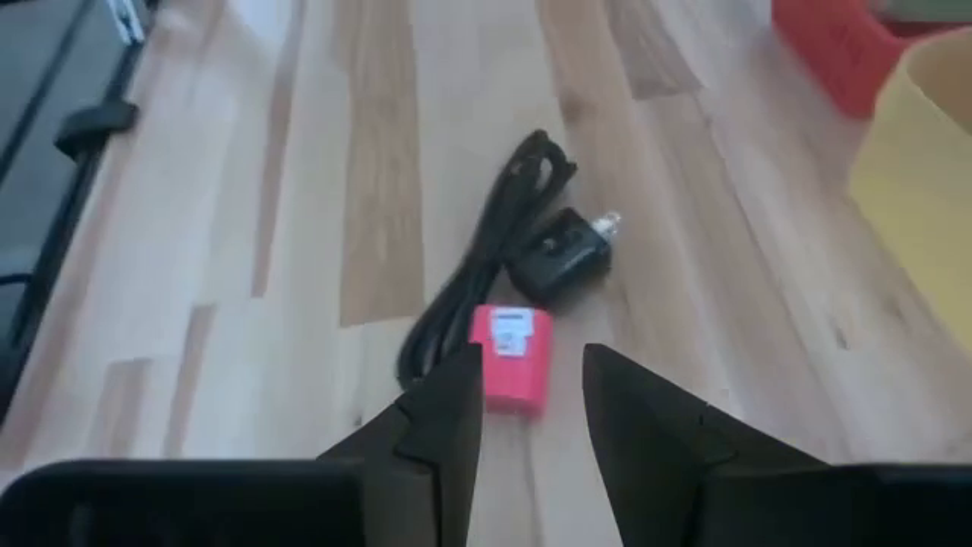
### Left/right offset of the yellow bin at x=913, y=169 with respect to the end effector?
right 15.9 cm

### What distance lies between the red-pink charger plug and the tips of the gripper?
9.1 cm

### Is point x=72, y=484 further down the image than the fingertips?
yes

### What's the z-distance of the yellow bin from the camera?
19.5 cm

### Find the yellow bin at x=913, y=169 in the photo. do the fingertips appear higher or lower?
lower

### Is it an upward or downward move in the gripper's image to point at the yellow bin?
up

